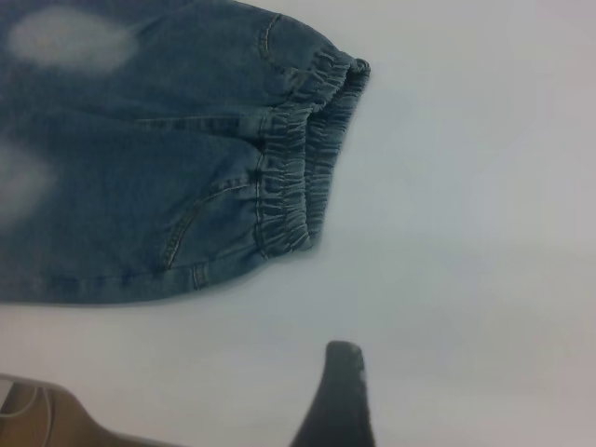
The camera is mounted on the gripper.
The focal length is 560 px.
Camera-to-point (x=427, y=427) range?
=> 394 millimetres
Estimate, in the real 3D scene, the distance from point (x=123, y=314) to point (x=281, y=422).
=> 155 millimetres
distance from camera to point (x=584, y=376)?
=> 399 millimetres
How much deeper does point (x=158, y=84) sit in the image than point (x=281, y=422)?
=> 169 millimetres
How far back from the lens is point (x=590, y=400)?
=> 390 millimetres
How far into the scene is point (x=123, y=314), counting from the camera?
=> 459 millimetres
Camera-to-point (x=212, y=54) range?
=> 577 millimetres
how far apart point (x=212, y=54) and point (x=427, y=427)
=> 404 millimetres
